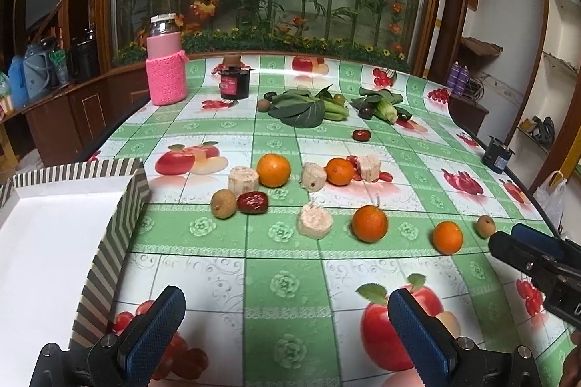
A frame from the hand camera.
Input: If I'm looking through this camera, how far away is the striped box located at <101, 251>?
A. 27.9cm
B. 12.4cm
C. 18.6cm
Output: B
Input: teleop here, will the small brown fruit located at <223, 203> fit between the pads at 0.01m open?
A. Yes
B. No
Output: B
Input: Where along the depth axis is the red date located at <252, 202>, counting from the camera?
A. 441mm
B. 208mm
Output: B
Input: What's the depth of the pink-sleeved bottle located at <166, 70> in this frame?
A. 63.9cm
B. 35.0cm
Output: B
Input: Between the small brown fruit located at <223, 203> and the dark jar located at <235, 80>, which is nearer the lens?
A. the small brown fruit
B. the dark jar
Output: A
